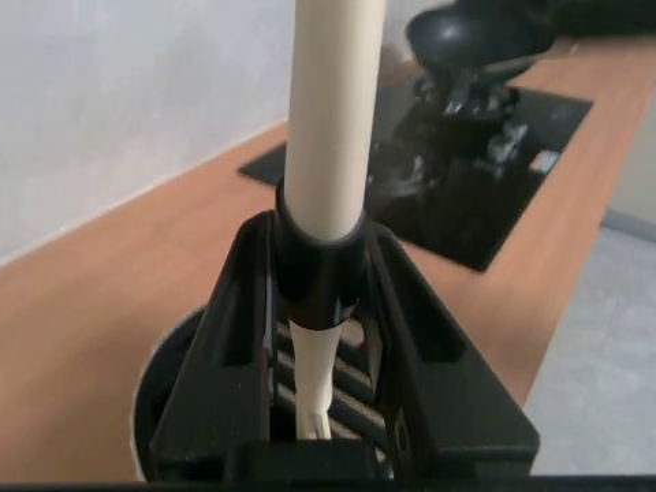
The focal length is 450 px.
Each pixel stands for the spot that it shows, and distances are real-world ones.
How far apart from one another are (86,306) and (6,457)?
18.1cm

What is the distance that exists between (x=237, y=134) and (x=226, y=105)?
0.231ft

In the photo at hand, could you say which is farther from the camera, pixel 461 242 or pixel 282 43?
pixel 282 43

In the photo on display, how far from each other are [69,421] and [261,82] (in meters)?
0.73

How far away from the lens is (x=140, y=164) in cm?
71.5

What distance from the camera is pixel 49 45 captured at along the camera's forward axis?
1.702 feet

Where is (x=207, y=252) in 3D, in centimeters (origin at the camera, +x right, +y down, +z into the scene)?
(-16.9, 0.8, 60.3)

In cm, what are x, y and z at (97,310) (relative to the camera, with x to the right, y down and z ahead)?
(-26.7, 7.5, 48.9)

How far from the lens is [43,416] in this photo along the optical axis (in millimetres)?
381

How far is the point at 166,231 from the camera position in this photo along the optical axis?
2.062 ft

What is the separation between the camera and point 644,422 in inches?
47.85

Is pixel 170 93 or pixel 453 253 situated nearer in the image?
pixel 453 253

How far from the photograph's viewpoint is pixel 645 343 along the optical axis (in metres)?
1.42

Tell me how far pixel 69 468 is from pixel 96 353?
0.405ft

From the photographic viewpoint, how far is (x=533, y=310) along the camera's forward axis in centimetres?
42.9

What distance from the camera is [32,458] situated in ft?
1.15

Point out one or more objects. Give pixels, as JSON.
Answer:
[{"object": "white knife", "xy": [328, 151]}, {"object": "black induction hob", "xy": [463, 163]}]
